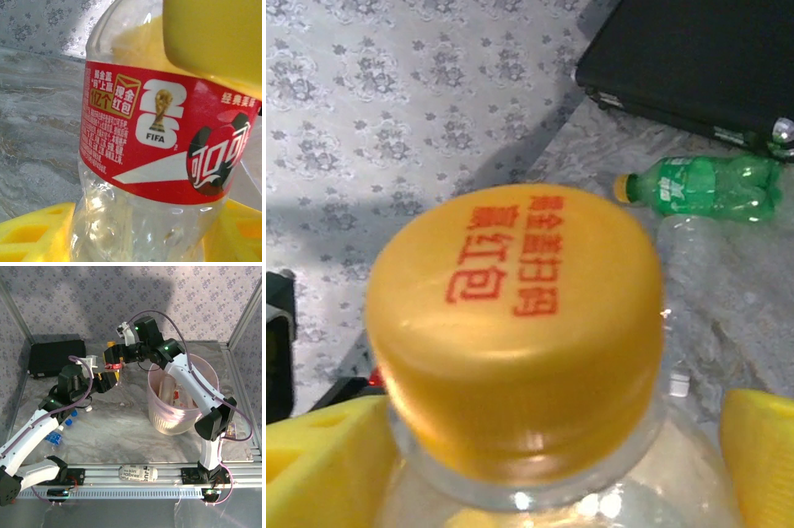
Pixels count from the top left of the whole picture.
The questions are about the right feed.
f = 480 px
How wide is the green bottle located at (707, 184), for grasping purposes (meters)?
Best guess: 0.054 meters.
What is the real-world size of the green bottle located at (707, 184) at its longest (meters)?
Around 0.158 meters, longest side.
